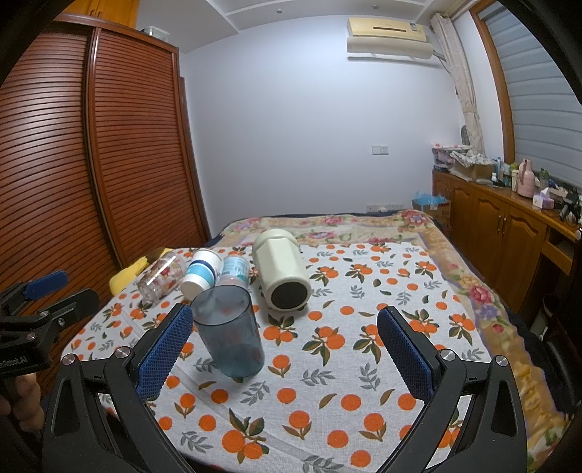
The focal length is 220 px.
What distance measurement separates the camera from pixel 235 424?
169 millimetres

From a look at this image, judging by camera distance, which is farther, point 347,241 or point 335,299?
point 347,241

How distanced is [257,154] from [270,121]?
372 mm

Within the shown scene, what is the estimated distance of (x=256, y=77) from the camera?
183.8 cm

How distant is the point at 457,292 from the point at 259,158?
2.09 m

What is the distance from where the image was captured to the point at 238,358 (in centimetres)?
21.2

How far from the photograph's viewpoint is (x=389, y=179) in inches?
80.94

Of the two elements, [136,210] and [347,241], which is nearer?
[136,210]

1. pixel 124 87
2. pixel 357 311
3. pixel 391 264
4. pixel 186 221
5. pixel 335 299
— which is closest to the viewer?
pixel 357 311

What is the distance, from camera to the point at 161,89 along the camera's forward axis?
37.70 inches

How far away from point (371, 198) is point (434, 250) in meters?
1.37

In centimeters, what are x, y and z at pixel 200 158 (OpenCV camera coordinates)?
(-96.2, -94.0, 230.2)

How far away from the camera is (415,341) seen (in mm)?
72

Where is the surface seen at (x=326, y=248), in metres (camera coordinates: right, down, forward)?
(0.096, 0.017, 0.514)

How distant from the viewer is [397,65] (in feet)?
5.01

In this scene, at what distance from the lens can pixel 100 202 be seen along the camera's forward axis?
679mm

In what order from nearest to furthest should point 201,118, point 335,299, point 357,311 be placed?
point 357,311 < point 335,299 < point 201,118

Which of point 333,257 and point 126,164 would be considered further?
point 126,164

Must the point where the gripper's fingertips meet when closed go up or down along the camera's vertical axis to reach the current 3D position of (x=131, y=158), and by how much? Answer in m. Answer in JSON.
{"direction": "up", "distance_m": 0.436}

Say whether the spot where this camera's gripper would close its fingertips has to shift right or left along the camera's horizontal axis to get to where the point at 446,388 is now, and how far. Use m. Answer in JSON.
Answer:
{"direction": "right", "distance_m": 0.049}

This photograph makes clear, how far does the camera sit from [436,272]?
0.35m

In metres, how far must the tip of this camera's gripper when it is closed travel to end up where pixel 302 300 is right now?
0.20

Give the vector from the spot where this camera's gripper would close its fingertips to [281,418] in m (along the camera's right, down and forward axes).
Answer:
(-0.005, 0.143, 0.045)

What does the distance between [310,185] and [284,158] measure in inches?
15.35

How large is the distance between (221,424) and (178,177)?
1.35 m

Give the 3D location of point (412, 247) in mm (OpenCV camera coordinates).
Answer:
(296, 13, 463)

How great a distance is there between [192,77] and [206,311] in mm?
2760
